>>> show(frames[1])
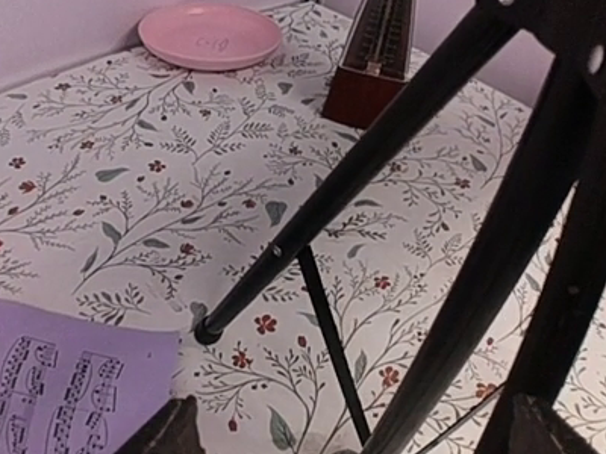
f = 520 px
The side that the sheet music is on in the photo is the left.
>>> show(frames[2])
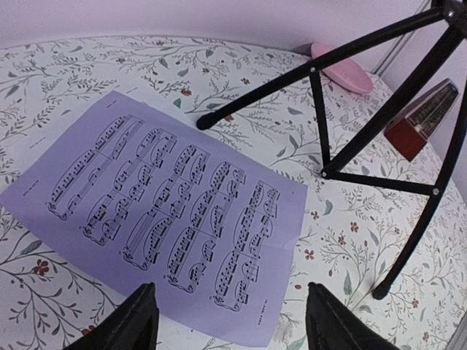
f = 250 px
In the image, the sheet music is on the left.
